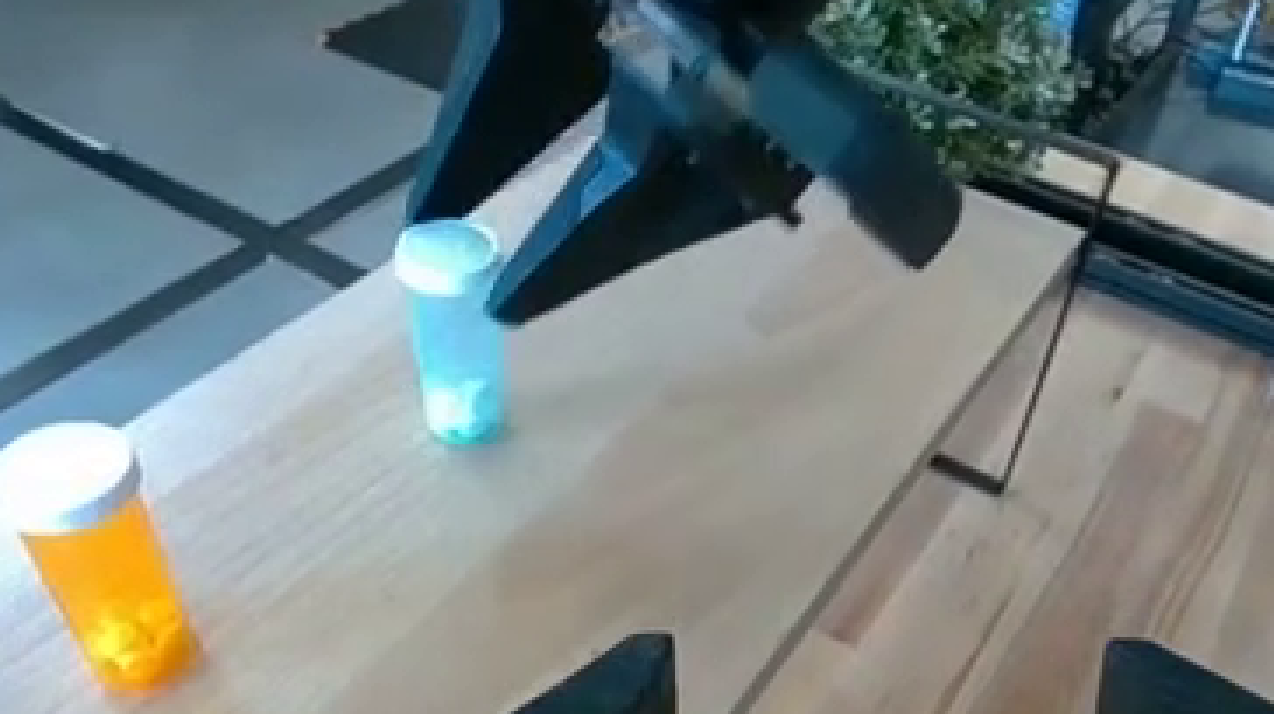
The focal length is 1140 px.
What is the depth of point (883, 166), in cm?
27.2
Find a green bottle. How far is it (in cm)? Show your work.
Position in the image: (453, 330)
Opposite edges: (444, 222), (457, 446)
Size in the image = sqrt((457 - 444)^2 + (446 - 222)^2) = 224 px
Real size: about 6.6 cm
Depth = focal length * real size / size in the image = 1140 * 6.6 / 224 = 33.6 cm
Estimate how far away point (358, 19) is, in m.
2.729
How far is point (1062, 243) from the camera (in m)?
0.454
